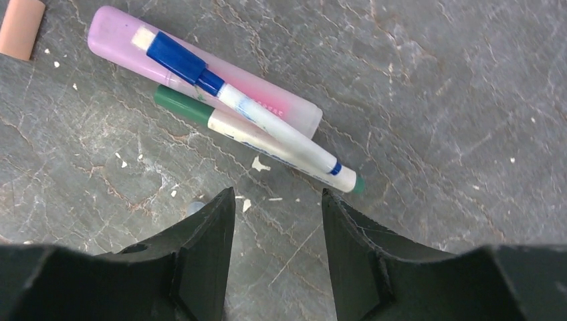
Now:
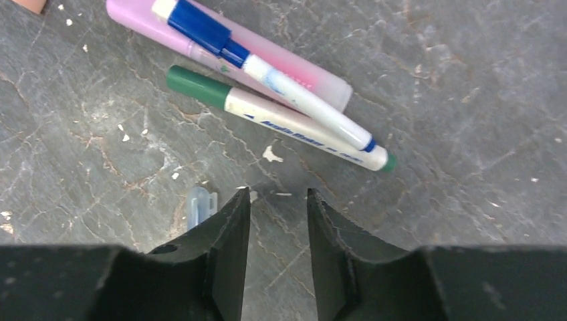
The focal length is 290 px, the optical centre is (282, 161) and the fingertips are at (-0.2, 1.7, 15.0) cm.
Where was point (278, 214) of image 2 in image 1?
[272, 218]
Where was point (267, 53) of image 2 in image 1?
[239, 80]
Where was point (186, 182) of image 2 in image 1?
[185, 198]
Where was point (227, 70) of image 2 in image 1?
[203, 99]
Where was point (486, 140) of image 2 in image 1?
[462, 127]
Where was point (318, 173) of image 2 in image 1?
[305, 177]
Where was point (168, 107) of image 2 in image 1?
[159, 132]
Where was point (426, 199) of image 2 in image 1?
[410, 189]
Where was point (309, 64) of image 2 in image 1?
[279, 89]
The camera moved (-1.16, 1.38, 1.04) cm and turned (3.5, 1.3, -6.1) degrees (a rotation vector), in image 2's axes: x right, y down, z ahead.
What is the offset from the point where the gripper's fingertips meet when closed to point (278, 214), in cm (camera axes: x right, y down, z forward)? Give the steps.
In image 1: (272, 218)
Lens distortion: small
Corrected for the turn = (272, 218) rotated by (-3.5, -1.3, 6.1) degrees = (258, 235)
Shift in y = 235 - 214 = 21 px
Pixels from centre = 235 - 161 = 74 px
Depth = (focal length × move down - pixels from centre × move ahead) / shift = (290 × 1.38 - 74 × 1.04) / 21 = (400.2 - 76.96) / 21 = 323.24 / 21 = 15.4 cm
Right of the camera = (x - centre x) × depth / focal length = (278 - 282) × 15.4 / 290 = -0.2 cm
Down from the camera = (y - centre y) × depth / focal length = (214 - 161) × 15.4 / 290 = 2.8 cm
Offset = (right, down, depth) - fingertips = (-0.2, 2.8, 15.4) - (-0.2, 1.7, 15.0) = (0.0, 1.1, 0.4) cm
Between the fingers? maybe
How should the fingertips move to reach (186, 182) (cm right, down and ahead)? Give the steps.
In image 1: (185, 198)
Lens distortion: small
Corrected for the turn = (185, 198) rotated by (-3.5, -1.3, 6.1) degrees = (172, 205)
Shift in y = 205 - 182 = 23 px
Pixels from centre = 205 - 161 = 44 px
Depth = (focal length × move down - pixels from centre × move ahead) / shift = (290 × 1.38 - 44 × 1.04) / 23 = (400.2 - 45.76) / 23 = 354.44 / 23 = 15.4 cm
Right of the camera = (x - centre x) × depth / focal length = (186 - 282) × 15.4 / 290 = -5.1 cm
Down from the camera = (y - centre y) × depth / focal length = (182 - 161) × 15.4 / 290 = 1.1 cm
Offset = (right, down, depth) - fingertips = (-5.1, 1.1, 15.4) - (-0.2, 1.7, 15.0) = (-4.9, -0.6, 0.4) cm
Between the fingers? maybe
